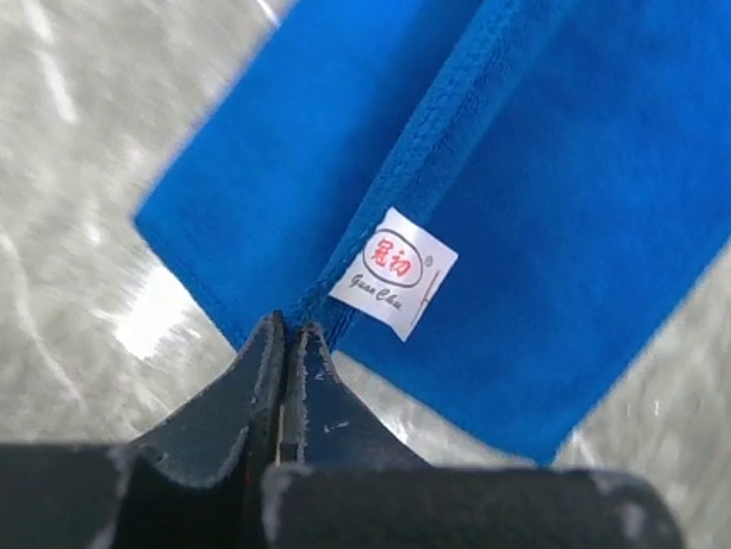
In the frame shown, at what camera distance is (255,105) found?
229 millimetres

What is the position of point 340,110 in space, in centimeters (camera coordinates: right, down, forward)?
(-0.9, -5.7, 23.1)

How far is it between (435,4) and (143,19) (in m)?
0.10

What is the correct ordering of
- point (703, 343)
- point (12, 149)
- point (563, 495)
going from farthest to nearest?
point (703, 343), point (12, 149), point (563, 495)

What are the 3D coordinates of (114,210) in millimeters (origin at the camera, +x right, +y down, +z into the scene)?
(-90, -23, 231)

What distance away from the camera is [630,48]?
23.5 centimetres

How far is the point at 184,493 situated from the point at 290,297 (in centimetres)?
19.5

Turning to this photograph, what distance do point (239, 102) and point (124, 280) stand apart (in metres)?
0.08

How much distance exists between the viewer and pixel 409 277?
0.512ft

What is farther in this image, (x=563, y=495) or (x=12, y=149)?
(x=12, y=149)

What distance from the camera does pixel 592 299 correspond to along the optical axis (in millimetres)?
245

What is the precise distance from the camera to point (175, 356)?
238 millimetres

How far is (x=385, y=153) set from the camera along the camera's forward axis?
23.3cm

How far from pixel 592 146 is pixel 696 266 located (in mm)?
58

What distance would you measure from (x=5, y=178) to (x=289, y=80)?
0.11 meters

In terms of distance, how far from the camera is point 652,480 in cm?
25.7

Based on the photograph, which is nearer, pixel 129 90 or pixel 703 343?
pixel 129 90

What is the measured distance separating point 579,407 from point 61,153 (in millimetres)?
209

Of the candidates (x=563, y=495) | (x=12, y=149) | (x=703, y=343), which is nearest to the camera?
(x=563, y=495)

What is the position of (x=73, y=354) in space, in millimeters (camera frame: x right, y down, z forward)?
(-106, 29, 236)

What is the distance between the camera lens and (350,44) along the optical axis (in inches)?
9.00

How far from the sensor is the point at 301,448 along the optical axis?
0.262ft
